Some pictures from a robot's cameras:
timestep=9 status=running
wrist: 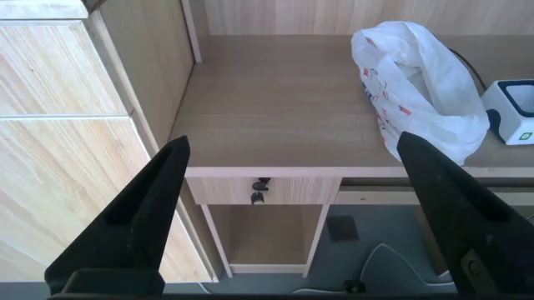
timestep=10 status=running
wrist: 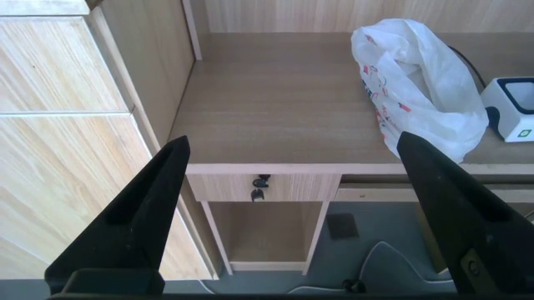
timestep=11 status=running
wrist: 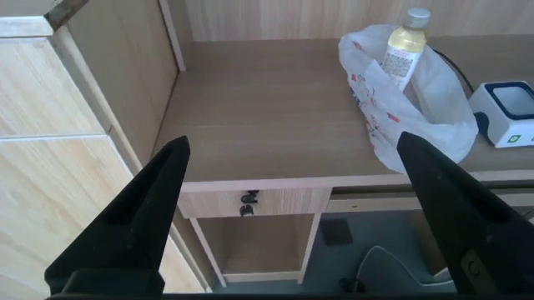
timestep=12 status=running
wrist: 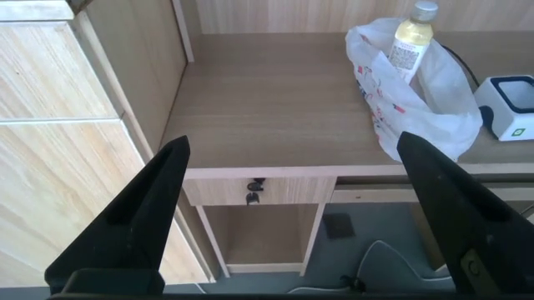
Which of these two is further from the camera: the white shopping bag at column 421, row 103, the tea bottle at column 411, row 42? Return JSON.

{"value": "tea bottle"}

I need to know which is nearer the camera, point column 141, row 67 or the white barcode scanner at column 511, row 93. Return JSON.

{"value": "point column 141, row 67"}

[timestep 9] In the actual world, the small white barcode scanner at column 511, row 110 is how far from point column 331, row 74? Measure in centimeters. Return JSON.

{"value_cm": 33.7}

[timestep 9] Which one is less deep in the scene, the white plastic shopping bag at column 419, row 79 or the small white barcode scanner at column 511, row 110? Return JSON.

{"value": "small white barcode scanner"}

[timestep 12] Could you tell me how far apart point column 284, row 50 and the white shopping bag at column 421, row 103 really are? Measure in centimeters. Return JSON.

{"value_cm": 37.6}

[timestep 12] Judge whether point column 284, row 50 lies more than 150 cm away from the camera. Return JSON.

{"value": false}

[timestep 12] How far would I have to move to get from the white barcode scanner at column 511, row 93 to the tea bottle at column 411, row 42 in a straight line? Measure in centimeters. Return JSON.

{"value_cm": 20.7}

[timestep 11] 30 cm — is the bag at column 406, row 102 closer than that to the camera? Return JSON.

{"value": false}

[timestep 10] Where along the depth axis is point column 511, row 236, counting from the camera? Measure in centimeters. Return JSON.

{"value_cm": 7.3}

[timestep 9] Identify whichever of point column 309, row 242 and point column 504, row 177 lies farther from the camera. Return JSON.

{"value": "point column 309, row 242"}

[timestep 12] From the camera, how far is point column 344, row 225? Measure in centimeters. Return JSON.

{"value_cm": 111.0}

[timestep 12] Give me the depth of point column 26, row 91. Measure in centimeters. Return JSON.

{"value_cm": 33.0}

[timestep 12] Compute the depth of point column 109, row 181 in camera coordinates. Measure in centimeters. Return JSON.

{"value_cm": 47.3}

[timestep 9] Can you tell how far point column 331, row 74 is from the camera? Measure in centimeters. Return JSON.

{"value_cm": 62.8}

